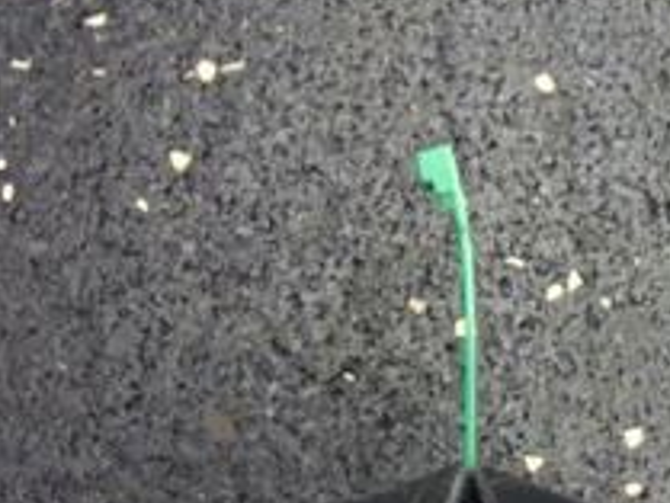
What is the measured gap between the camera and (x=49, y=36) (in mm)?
164

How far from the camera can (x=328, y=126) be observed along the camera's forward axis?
0.515 ft

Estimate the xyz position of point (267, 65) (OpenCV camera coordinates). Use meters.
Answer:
(-0.016, -0.042, 0.161)

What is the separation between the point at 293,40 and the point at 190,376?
77 mm

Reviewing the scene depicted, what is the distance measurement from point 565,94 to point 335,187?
57 mm

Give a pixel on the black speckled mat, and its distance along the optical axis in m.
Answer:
(59,232), 0.152 m

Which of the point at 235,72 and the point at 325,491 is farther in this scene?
the point at 235,72

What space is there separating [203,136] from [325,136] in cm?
2.7

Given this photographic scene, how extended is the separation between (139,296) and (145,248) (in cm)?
1.0

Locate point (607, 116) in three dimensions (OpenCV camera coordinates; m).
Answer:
(0.062, -0.032, 0.157)

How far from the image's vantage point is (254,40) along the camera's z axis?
0.534 ft

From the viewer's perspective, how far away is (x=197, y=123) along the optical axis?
0.158m

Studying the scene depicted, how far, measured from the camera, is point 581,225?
15.1cm

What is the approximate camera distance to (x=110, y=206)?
15.3 cm

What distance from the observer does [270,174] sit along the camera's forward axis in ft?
0.507

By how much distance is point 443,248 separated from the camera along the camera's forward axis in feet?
0.492

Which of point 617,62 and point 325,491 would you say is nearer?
point 325,491
